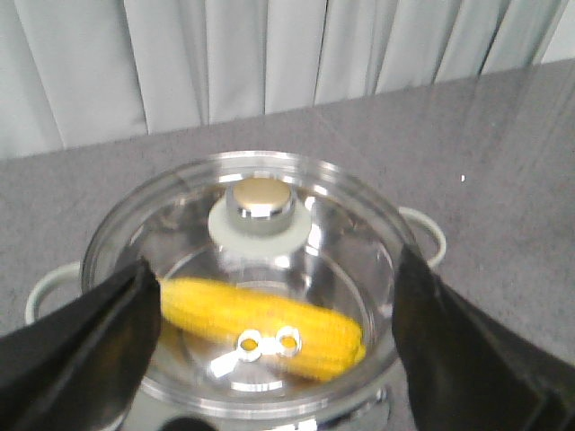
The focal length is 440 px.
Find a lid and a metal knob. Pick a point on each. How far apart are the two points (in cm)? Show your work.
Lid: at (284, 247), depth: about 28.1 cm
Metal knob: at (260, 204), depth: about 27.2 cm
Difference in the image plane: about 3.1 cm
Depth difference = 28.1 - 27.2 = 0.9 cm
Total distance = sqrt(difference in the image plane^2 + depth difference^2) = sqrt(3.1^2 + 0.9^2) = 3.2 cm
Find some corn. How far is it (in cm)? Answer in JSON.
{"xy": [214, 310], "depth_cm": 26.4}
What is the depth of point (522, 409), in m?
0.068
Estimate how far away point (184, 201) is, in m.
0.373
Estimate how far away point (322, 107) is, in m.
0.761
